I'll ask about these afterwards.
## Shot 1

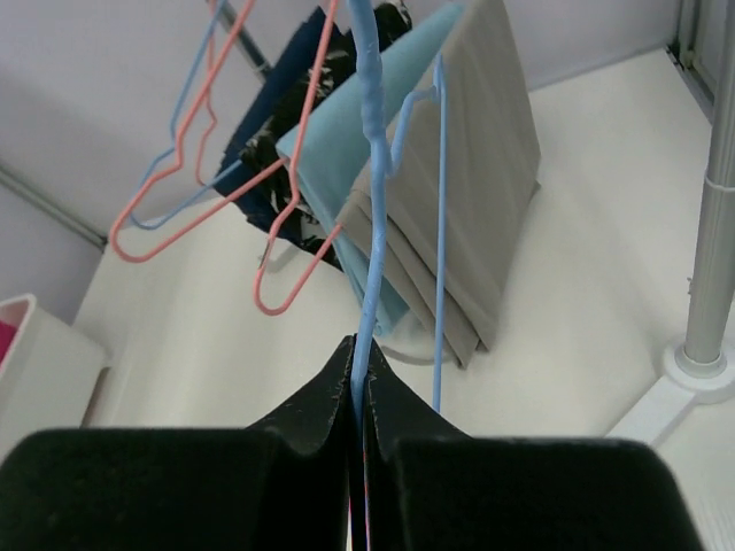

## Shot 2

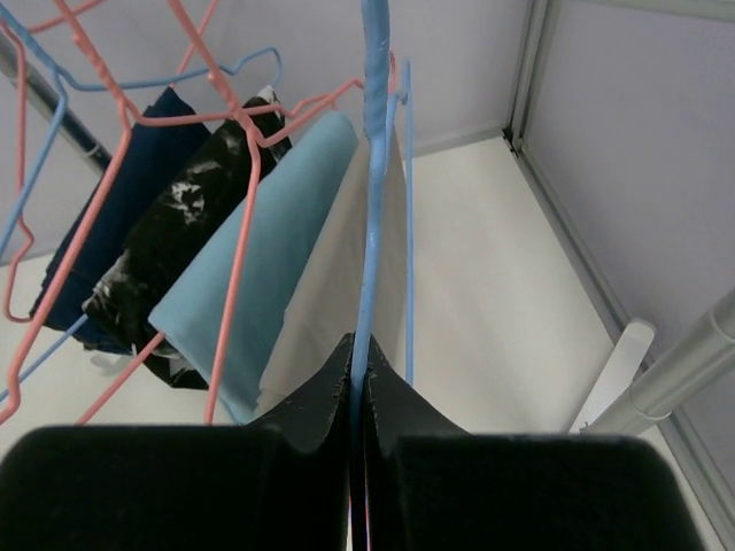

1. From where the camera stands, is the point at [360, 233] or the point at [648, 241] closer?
The point at [360, 233]
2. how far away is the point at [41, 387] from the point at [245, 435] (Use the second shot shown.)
71.2cm
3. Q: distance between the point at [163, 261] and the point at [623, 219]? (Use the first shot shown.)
78.1cm
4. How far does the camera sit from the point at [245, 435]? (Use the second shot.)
3.4cm
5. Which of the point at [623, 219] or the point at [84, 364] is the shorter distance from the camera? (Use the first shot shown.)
The point at [623, 219]
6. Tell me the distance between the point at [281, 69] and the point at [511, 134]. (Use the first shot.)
26.7cm
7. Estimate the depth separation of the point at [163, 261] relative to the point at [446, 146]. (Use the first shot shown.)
49.0cm
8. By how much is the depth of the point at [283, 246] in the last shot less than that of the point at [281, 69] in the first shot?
15.6cm
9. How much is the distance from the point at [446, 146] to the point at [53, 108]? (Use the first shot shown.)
74.8cm
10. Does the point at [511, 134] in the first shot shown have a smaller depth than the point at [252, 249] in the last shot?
Nope
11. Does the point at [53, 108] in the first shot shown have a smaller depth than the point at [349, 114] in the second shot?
Nope
